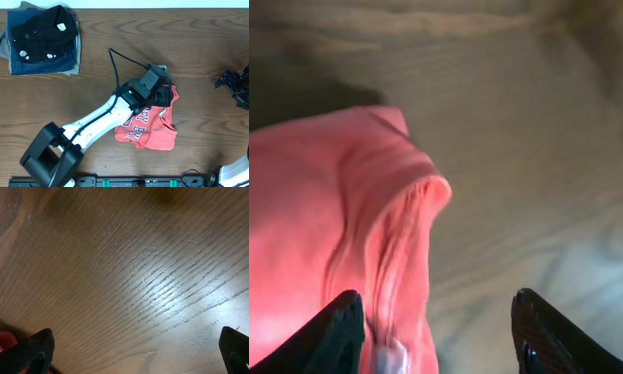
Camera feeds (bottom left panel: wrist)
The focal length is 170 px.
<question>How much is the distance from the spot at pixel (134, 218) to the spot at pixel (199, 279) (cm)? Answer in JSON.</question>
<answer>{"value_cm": 7.4}</answer>
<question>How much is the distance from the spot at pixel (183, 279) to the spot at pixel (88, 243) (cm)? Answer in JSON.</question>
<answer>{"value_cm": 8.7}</answer>
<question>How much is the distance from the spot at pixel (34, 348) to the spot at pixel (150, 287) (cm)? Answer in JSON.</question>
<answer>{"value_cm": 10.1}</answer>
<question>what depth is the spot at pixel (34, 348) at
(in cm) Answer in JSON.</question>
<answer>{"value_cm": 8.0}</answer>
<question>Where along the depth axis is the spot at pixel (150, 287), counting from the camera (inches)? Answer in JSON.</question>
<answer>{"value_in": 6.0}</answer>
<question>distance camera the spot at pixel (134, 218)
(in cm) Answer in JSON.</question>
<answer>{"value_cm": 12.8}</answer>
